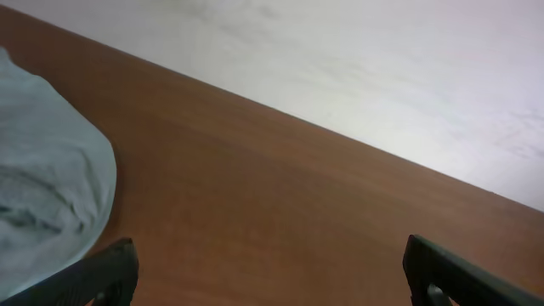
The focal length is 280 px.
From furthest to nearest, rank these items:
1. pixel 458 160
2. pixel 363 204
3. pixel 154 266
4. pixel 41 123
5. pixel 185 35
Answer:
pixel 458 160 > pixel 185 35 > pixel 363 204 > pixel 41 123 > pixel 154 266

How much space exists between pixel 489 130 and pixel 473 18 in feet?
0.796

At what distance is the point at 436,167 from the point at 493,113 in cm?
15.9

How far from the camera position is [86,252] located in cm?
25.8

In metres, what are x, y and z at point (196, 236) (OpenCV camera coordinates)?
(-0.087, 0.095, 0.316)

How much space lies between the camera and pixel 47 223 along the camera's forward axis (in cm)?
24.5

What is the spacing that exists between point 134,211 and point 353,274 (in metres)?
0.279

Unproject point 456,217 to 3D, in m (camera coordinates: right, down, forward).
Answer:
(0.357, 0.124, 0.533)

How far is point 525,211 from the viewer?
656 mm

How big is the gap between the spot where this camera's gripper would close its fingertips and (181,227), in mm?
251

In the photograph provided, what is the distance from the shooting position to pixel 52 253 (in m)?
0.228

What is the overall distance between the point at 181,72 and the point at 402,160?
51.3cm

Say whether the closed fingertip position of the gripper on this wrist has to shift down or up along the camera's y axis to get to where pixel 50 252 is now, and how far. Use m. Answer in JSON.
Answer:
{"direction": "down", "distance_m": 0.049}

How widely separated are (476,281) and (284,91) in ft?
1.698

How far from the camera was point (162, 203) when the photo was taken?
331 mm

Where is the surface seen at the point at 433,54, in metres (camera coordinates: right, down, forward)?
(0.283, -0.173, 0.481)

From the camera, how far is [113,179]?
1.044ft

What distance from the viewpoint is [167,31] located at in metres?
0.504

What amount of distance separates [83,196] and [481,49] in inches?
24.47

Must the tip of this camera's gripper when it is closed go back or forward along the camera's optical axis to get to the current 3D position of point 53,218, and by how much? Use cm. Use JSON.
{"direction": "forward", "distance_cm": 15.4}

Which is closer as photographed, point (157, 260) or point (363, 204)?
point (157, 260)

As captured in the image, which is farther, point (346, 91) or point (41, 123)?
point (346, 91)

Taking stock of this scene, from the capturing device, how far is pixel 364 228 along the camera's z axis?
422 millimetres

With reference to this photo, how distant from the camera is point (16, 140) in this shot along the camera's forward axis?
30.7cm

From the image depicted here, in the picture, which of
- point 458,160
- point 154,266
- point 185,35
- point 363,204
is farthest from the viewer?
point 458,160

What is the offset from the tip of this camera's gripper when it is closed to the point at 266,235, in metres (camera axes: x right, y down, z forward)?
(-0.007, 0.071, 0.255)

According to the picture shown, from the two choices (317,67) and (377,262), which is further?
(317,67)
